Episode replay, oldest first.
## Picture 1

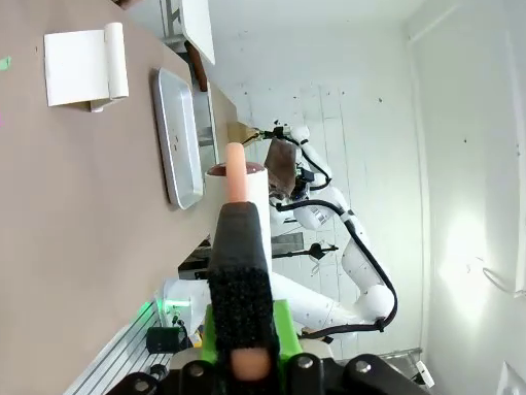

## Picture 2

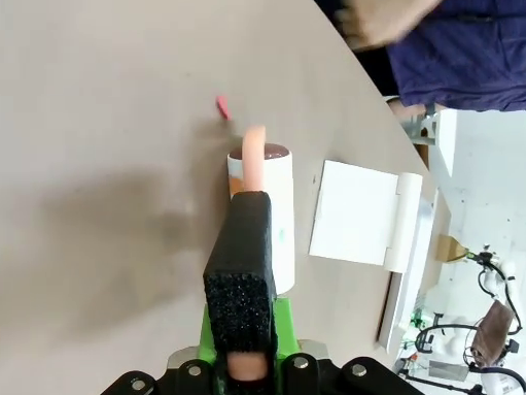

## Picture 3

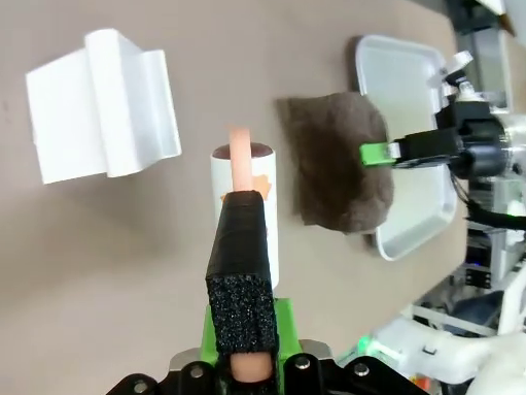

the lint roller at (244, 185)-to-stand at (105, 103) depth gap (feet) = 0.2
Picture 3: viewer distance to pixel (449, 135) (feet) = 1.2
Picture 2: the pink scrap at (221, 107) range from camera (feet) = 0.8
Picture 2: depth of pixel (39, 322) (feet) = 0.5
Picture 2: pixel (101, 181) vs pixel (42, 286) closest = pixel (42, 286)
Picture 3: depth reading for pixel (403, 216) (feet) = 2.1
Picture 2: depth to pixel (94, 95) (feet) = 0.5
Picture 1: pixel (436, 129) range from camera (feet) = 10.9
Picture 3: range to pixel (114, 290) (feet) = 1.1
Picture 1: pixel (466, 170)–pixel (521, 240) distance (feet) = 3.0
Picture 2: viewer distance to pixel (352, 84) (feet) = 1.4
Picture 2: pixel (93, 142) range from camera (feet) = 0.6
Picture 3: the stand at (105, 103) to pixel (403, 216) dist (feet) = 1.8
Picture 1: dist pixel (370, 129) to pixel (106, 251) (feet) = 12.1
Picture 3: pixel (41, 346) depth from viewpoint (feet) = 1.0
